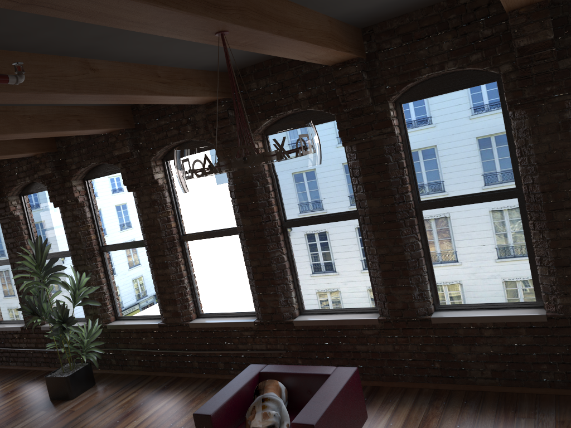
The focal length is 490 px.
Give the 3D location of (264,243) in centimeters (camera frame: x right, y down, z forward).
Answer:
(-22, 57, 531)

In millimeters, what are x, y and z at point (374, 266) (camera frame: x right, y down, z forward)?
(863, 727, 4791)

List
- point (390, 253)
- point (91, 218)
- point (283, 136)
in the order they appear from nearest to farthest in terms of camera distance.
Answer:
point (283, 136) < point (390, 253) < point (91, 218)

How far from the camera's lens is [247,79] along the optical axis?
5049mm

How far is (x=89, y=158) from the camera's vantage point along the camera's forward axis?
634 cm

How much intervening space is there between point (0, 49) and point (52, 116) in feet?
6.61

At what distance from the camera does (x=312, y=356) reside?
5.24 meters

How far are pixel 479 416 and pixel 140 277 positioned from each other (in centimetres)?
434

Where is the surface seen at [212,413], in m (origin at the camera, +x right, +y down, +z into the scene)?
(-0.56, 1.71, 3.78)

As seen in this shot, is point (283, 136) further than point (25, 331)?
No

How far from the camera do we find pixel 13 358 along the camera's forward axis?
793 centimetres

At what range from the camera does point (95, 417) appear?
5.54 m

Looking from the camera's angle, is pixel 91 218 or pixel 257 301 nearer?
pixel 257 301

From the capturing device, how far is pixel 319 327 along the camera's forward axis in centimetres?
514

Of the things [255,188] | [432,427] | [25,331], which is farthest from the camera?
[25,331]

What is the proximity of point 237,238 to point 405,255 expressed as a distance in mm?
1991

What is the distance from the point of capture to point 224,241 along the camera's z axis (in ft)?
18.9

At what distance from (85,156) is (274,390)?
401 cm

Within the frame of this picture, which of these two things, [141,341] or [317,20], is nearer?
[317,20]

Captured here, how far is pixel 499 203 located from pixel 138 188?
4073 millimetres

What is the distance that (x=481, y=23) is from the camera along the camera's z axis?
156 inches

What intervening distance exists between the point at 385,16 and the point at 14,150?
15.4ft

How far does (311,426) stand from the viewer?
10.9 ft
